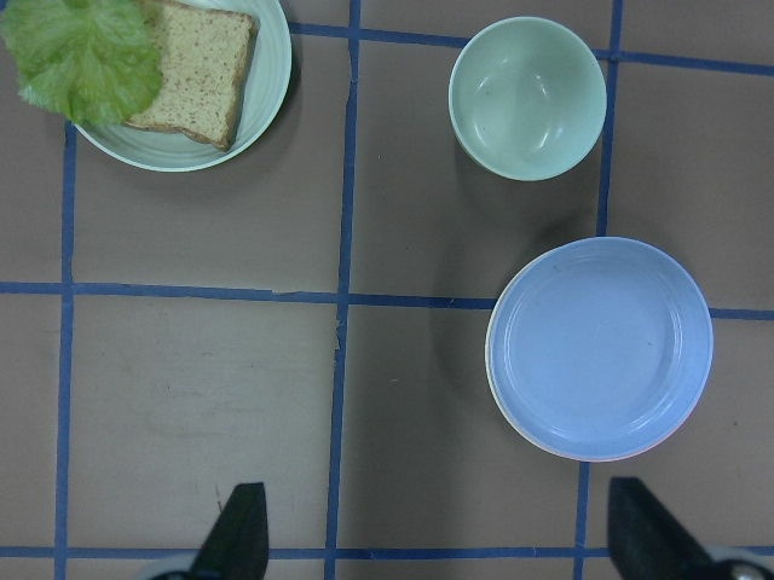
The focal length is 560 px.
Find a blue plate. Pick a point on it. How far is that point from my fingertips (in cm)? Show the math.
Where the fingertips would meet: pixel (433, 493), depth ≈ 16.0 cm
Blue plate: pixel (600, 331), depth ≈ 53.2 cm
Forward = object depth − fingertip depth = 53.2 − 16.0 = 37.2 cm
Right of the fingertips ≈ 18.7 cm
Down from the fingertips ≈ -2.0 cm
Total distance = √(forward² + right² + down²) = √(37.2² + 18.7² + (-2.0)²) = 41.7 cm
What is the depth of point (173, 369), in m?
0.509
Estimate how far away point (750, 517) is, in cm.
56.7
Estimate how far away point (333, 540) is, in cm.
53.0
